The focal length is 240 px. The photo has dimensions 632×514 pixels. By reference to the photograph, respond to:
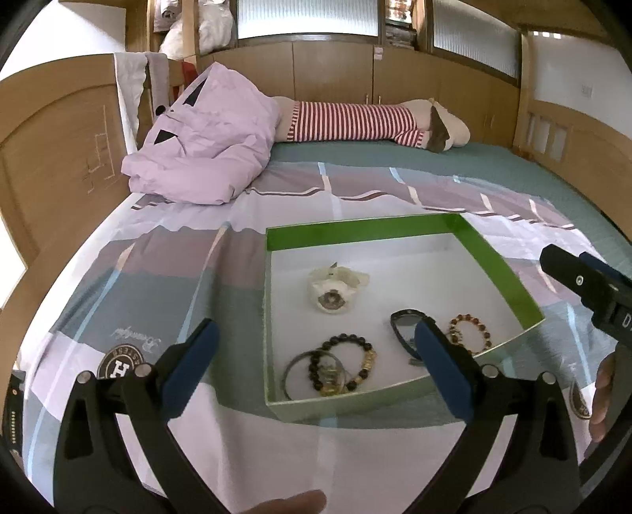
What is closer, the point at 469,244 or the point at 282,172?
the point at 469,244

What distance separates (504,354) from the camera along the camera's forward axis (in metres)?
0.17

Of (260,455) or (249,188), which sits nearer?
(260,455)

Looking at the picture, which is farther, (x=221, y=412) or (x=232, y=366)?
(x=232, y=366)

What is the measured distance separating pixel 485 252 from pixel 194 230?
0.47 meters

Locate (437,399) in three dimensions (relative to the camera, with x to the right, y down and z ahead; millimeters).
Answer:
(117, 142, 180)

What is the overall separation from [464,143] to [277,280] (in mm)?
1046

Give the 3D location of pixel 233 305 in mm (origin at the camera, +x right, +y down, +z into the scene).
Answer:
(-101, 66, 281)

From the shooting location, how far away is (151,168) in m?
0.41

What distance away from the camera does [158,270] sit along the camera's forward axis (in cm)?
32.4

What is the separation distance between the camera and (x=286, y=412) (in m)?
0.15

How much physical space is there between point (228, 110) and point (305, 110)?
0.37 meters

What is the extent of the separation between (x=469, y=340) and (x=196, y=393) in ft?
0.95

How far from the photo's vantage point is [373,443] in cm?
15.6

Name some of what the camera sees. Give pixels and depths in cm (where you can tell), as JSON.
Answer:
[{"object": "thin metal bangle", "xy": [294, 366]}, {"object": "crumpled pink quilt", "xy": [202, 138], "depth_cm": 48.7}, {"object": "white watch", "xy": [330, 295], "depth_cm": 25.7}, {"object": "shallow green box", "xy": [494, 261], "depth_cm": 24.0}, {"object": "reddish-brown beaded bracelet", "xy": [470, 332]}, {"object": "long red-and-white striped pillow", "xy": [356, 121], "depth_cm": 85.0}]

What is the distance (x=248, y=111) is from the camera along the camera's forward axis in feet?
1.98

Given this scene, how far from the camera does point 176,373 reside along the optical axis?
6.5 centimetres

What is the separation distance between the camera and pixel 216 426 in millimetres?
159
